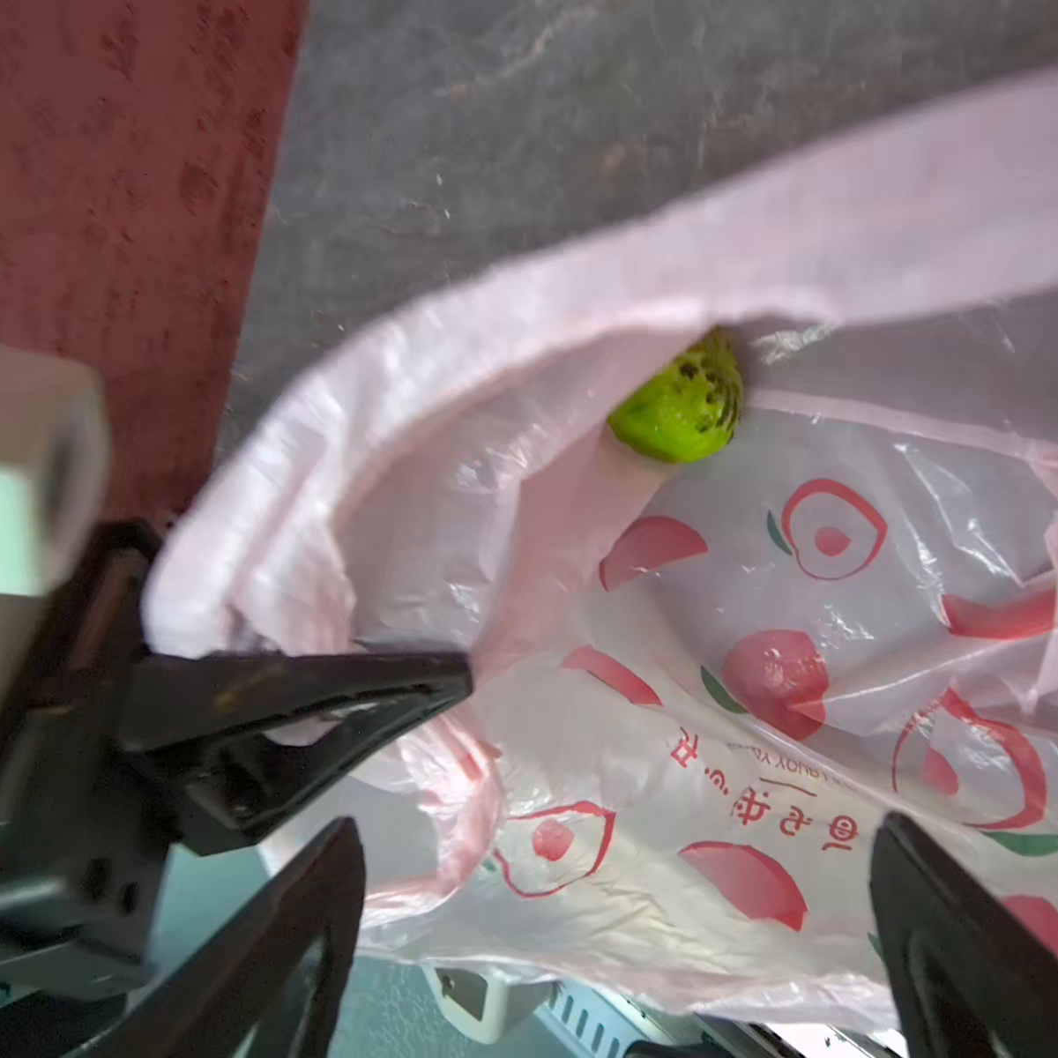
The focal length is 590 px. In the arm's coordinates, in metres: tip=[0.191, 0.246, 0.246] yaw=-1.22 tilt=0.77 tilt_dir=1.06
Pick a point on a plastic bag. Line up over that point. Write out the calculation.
Plastic bag: pixel (1052, 582)
Going straight down, the gripper lands at: (856, 663)
Error right in the picture ≈ 0.079 m
Error up in the picture ≈ 0.037 m
Picture right, in the arm's axes = (cos(yaw), sin(yaw)) = (cos(-1.22), sin(-1.22)) = (0.344, -0.939)
Picture up, in the arm's axes = (-sin(yaw), cos(yaw)) = (0.939, 0.344)
Move = error right · picture right + error up · picture up = 0.079 · (0.344, -0.939) + 0.037 · (0.939, 0.344) = (0.062, -0.061) m
Goal = tip + move = (0.191, 0.246) + (0.062, -0.061) = (0.253, 0.185) m
Length of the move = √(0.062² + (-0.061)²) = 0.087 m
Already lined up (within 0.02 m)? 0.087 ≥ 0.02, so no
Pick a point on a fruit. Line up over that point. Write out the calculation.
Fruit: pixel (675, 420)
Going straight down, the gripper lands at: (856, 663)
Error right in the picture ≈ -0.070 m
Error up in the picture ≈ 0.111 m
Picture right, in the arm's axes = (cos(yaw), sin(yaw)) = (cos(-1.22), sin(-1.22)) = (0.344, -0.939)
Picture up, in the arm's axes = (-sin(yaw), cos(yaw)) = (0.939, 0.344)
Move = error right · picture right + error up · picture up = -0.070 · (0.344, -0.939) + 0.111 · (0.939, 0.344) = (0.080, 0.104) m
Goal = tip + move = (0.191, 0.246) + (0.080, 0.104) = (0.271, 0.350) m
Length of the move = √(0.080² + 0.104²) = 0.131 m
Already lined up (within 0.02 m)? 0.131 ≥ 0.02, so no
